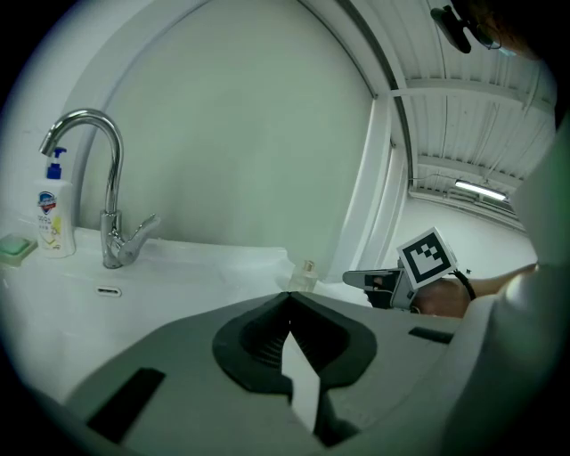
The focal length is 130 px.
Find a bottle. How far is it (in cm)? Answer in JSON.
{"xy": [304, 279], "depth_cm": 32.3}
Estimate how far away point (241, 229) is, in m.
0.555
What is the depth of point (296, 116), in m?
0.562
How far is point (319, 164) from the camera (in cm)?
76.7
